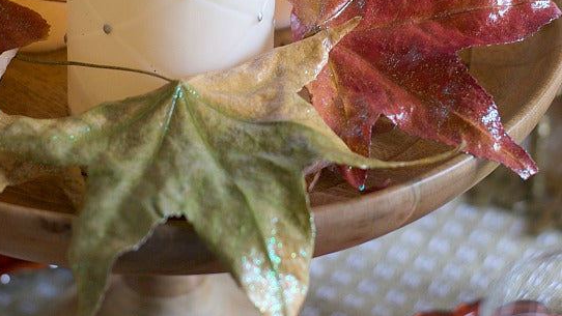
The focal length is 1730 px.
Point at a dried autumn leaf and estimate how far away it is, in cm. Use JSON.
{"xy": [201, 175], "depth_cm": 53.3}
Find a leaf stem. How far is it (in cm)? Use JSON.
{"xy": [91, 66], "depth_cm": 57.6}
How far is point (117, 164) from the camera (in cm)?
53.5
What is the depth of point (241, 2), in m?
0.576
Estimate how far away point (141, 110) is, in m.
0.552
